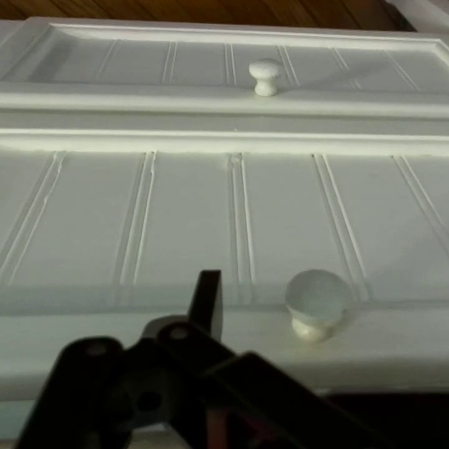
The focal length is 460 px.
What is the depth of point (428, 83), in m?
0.41
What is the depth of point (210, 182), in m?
0.28
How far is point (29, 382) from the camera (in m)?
0.17
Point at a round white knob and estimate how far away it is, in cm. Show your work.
Position in the image: (319, 302)
Endpoints: (291, 326), (340, 277)
Size in pixels = √((340 − 291)² + (326 − 277)²) = 69 px
Physical size ≈ 2.8 cm
Distance = focal length × physical size / size in pixels = 460 × 2.8 / 69 = 18.7 cm
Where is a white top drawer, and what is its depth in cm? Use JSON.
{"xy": [209, 217], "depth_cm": 25.2}
